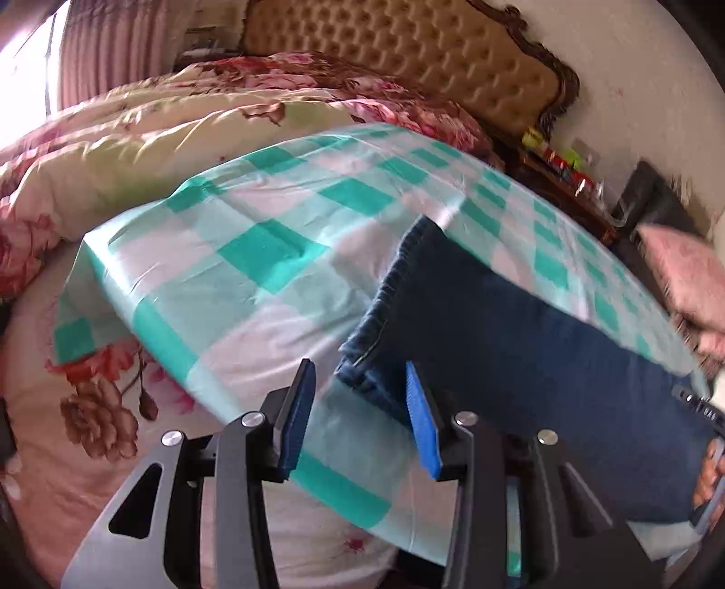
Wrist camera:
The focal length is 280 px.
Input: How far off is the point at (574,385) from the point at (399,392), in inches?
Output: 7 inches.
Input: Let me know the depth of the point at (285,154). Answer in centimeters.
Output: 31 centimeters.
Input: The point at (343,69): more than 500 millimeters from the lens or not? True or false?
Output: True.
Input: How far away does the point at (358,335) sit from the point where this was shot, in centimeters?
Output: 14 centimeters.
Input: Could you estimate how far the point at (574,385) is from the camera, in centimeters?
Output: 18 centimeters.
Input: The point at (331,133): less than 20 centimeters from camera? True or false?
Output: False.
